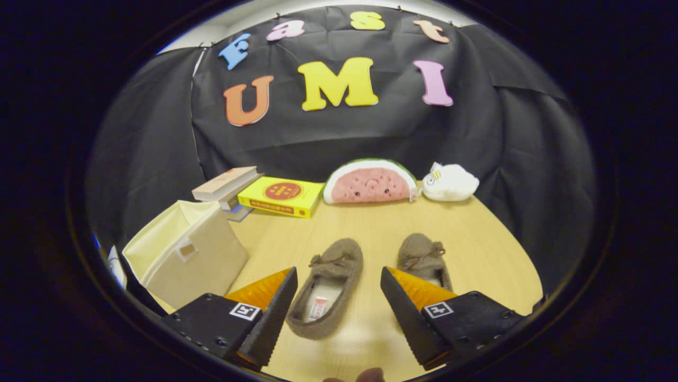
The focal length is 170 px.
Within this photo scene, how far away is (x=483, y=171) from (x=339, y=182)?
82.4cm

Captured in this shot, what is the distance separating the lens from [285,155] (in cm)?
81.4

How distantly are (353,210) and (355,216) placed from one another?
3.3 centimetres

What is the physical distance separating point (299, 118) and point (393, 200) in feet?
1.993

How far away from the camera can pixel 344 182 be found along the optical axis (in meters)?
0.521

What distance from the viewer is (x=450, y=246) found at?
1.050 ft

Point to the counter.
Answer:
[476,239]

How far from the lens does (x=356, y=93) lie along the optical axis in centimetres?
65.2

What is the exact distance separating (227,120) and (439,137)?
1.165 m

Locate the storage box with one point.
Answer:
(185,251)

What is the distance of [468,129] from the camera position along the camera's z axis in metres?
0.640

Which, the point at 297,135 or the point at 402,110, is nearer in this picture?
the point at 402,110

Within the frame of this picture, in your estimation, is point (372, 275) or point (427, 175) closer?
point (372, 275)

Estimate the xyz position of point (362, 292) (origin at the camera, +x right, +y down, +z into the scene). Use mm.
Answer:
(32, 201, 256)

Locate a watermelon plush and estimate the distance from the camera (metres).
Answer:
(369,182), 0.502 metres

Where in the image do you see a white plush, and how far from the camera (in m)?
(449, 182), 0.461 m

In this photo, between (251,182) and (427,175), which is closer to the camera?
(427,175)

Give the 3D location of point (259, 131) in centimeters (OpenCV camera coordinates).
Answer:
(-44.3, -37.5, 76.3)

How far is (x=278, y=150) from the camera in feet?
2.641

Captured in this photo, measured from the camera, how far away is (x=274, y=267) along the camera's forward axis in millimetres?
324

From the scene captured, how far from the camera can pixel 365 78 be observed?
23.88 inches
